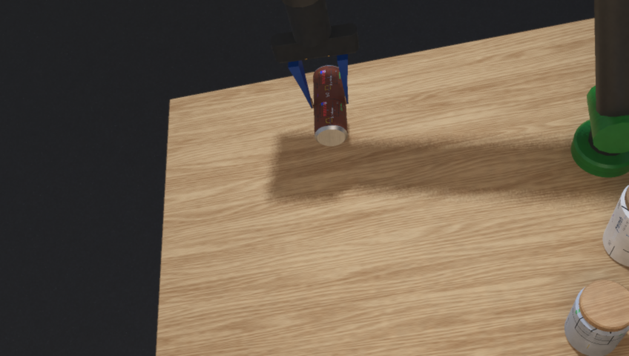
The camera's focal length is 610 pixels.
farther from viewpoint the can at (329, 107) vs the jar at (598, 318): can
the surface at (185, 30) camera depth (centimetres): 258
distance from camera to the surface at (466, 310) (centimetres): 93
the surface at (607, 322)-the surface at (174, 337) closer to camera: surface at (607, 322)
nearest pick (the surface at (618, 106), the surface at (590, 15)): surface at (618, 106)
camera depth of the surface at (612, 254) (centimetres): 92
